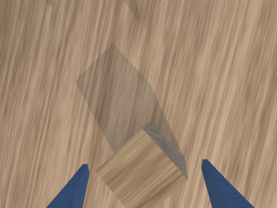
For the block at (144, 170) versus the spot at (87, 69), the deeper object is the spot at (87, 69).
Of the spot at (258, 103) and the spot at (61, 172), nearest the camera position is the spot at (258, 103).
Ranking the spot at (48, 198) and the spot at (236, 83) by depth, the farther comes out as the spot at (48, 198).
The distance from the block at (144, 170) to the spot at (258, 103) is 12.2 cm.
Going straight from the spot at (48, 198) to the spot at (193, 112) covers 18.0 cm.
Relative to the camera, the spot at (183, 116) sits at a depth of 19.9 cm.
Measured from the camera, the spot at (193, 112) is 19.7 cm away.
